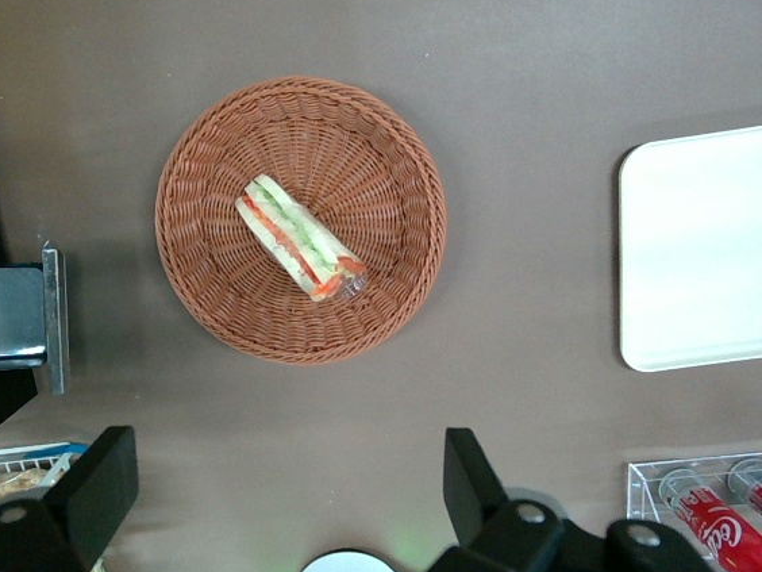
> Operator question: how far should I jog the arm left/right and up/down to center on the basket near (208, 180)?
11.8 cm left, then 7.8 cm up
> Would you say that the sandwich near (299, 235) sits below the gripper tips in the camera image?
no
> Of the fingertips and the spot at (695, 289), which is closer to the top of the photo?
the spot at (695, 289)
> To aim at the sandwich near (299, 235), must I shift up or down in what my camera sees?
up
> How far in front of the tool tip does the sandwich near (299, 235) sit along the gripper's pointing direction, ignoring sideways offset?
33.3 cm
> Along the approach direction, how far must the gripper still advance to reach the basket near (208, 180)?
41.3 cm
